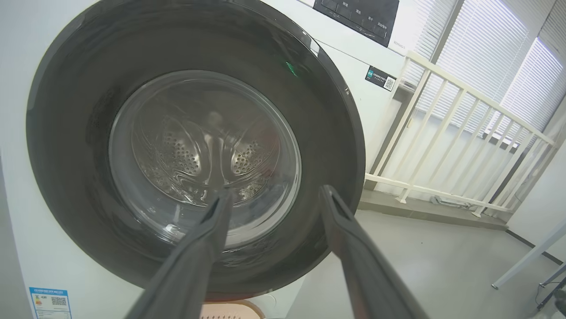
Prompt: What's the z-distance of pixel column 448, row 27 from the camera?
[A] 1.41 m [B] 2.62 m
Response: [A]

Prompt: Quick one: depth of pixel column 493, row 117?
[A] 0.81 m [B] 1.64 m
Response: [B]

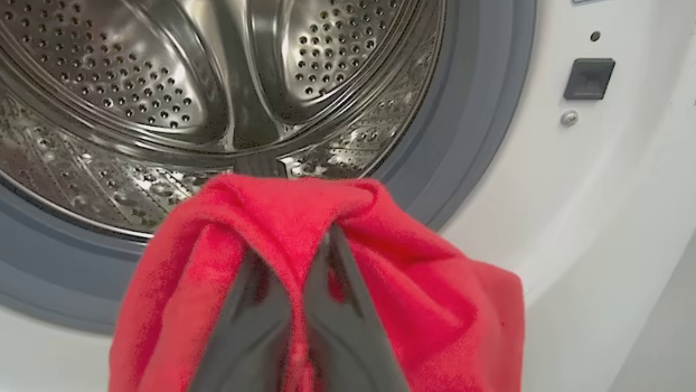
Prompt: What's the z-distance of pixel column 692, row 354 from the camera?
[A] 0.50 m [B] 0.77 m
Response: [B]

Prompt: Quick one: depth of pixel column 69, row 357?
[A] 0.33 m [B] 0.23 m [C] 0.16 m [D] 0.11 m
Response: [A]

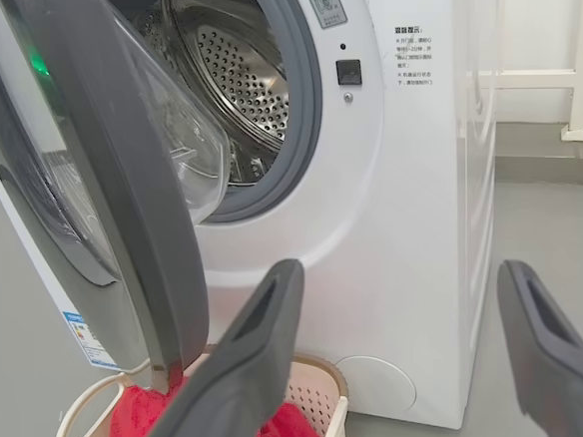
Prompt: What's the z-distance of pixel column 349, row 341 from the camera?
[A] 1.00 m [B] 0.58 m
Response: [B]

Prompt: Quick one: depth of pixel column 395, row 240?
[A] 0.48 m [B] 0.10 m [C] 0.28 m [D] 0.16 m
Response: [A]

